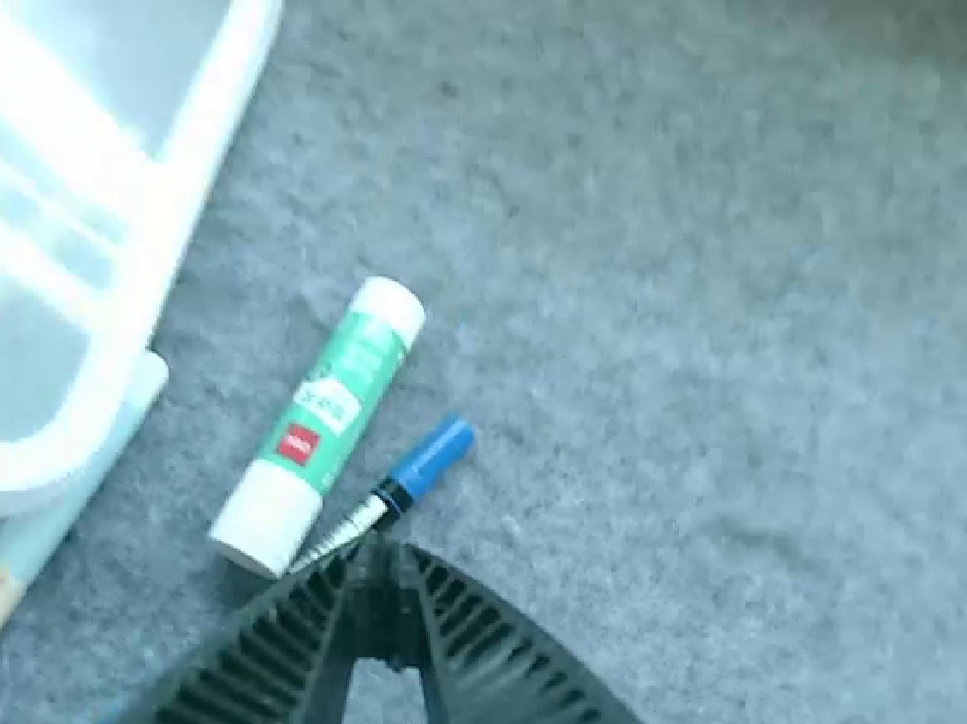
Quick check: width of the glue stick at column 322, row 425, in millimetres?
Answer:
20 millimetres
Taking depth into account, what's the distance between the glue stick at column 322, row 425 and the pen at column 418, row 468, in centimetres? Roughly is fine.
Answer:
3 centimetres
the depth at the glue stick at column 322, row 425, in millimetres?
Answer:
184 millimetres
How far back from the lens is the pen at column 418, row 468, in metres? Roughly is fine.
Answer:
0.19 metres
